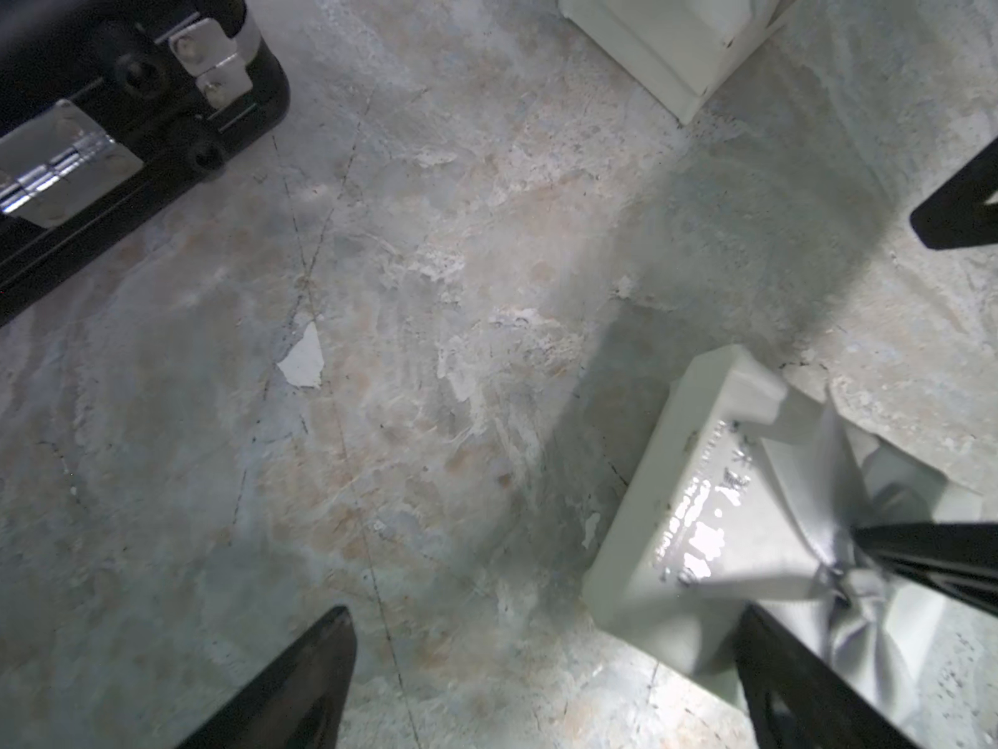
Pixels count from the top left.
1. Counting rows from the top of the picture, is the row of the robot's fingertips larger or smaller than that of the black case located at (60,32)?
larger
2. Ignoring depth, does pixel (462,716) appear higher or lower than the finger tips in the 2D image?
lower
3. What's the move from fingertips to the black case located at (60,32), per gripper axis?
11.6 cm left, 11.3 cm up, 6.3 cm forward
